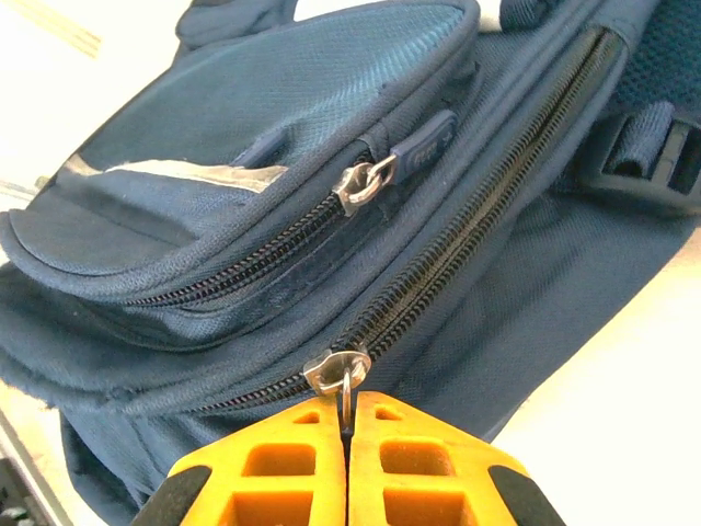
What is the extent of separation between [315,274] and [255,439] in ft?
0.140

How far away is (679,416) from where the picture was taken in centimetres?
18.5

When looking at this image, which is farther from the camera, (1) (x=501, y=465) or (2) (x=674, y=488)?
(2) (x=674, y=488)

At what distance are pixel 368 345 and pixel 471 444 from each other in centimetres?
2.9

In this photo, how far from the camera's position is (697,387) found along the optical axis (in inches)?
7.25

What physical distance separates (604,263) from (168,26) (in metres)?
0.508

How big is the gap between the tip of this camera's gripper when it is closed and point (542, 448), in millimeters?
161

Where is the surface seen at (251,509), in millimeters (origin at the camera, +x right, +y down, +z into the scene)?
(-14, 35, 61)

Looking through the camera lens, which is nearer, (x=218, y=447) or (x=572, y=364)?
(x=218, y=447)

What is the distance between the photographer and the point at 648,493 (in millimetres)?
186

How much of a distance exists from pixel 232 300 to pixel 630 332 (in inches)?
7.47

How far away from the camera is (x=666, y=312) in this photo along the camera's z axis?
0.639 ft

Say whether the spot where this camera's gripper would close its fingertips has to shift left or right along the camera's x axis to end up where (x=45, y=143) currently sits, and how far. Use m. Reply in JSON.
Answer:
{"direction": "left", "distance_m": 0.407}

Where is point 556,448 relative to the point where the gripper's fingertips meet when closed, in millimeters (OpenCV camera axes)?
(100, 57, 113)

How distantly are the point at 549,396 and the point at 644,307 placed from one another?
6.1 cm

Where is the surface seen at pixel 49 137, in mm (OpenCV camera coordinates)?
(-402, -165, 576)

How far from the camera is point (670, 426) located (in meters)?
0.186

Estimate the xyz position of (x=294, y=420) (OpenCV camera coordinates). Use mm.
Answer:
(-10, 29, 79)

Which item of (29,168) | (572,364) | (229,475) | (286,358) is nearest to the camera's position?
(229,475)

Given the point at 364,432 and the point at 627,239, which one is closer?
the point at 364,432

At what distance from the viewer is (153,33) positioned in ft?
1.624

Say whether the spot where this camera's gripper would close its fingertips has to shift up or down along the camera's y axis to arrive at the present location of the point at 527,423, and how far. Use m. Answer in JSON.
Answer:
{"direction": "down", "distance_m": 0.048}

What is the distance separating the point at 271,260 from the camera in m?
0.098

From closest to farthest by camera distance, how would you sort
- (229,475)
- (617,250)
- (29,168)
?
(229,475)
(617,250)
(29,168)

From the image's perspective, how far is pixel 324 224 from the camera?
9.9cm

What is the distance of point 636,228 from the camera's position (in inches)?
6.61
